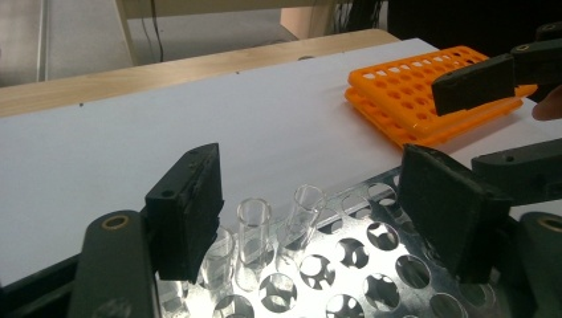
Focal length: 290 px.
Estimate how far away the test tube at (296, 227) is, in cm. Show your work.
True span ~ 1.7 cm
Edge pixels: (285, 223), (312, 235)
Span in pixels = sqrt((312 - 285)**2 + (235 - 223)**2) = 30 px
Distance = focal length * true span / span in pixels = 290 * 1.7 / 30 = 16.4 cm
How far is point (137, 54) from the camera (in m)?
1.515
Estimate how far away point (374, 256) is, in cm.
15.8
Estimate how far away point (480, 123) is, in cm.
36.3
